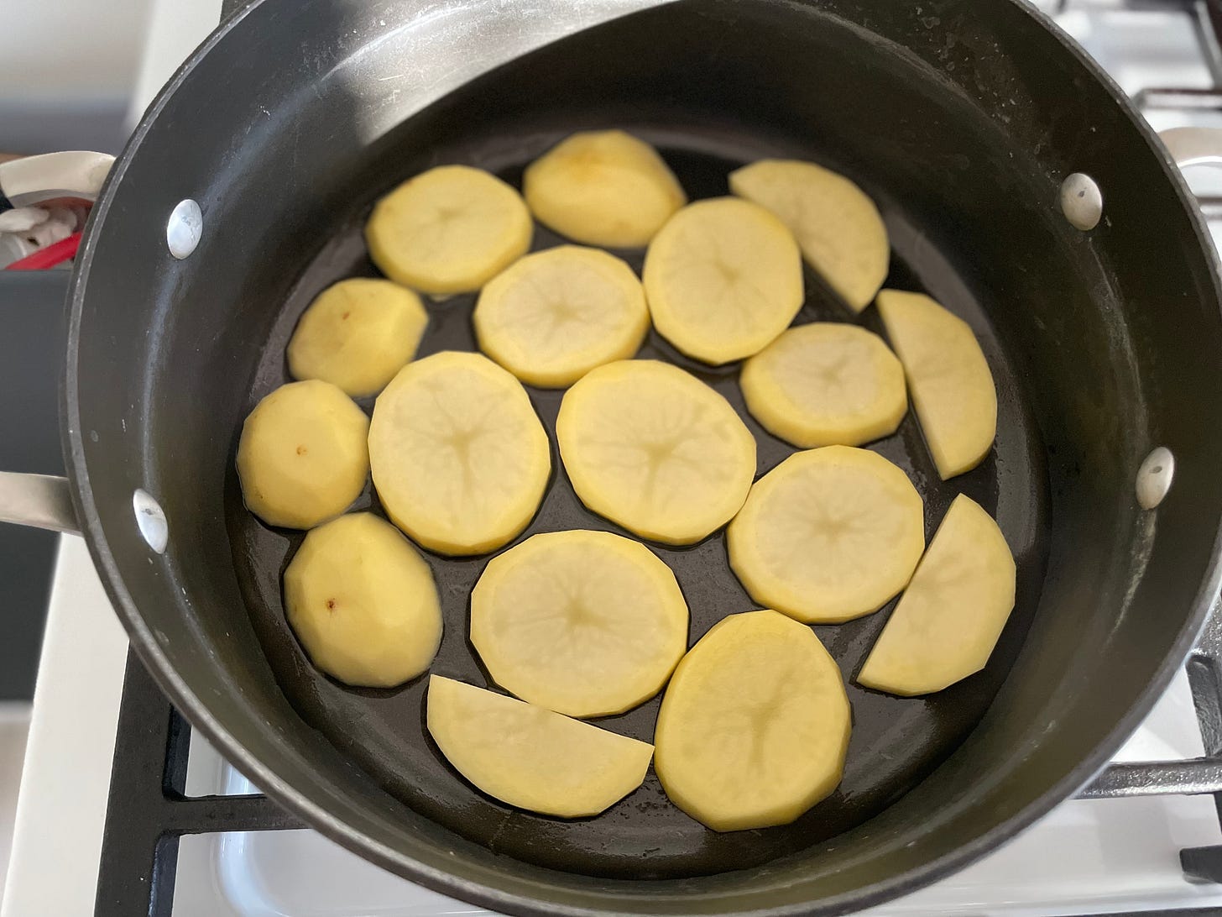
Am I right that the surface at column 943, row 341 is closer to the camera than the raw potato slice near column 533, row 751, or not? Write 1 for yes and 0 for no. 0
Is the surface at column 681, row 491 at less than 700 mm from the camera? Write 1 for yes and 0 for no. 1
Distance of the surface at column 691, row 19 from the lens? 44.8 cm
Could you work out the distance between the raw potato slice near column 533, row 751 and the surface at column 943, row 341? 18.9 cm
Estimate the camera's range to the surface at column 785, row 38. 45.0 cm
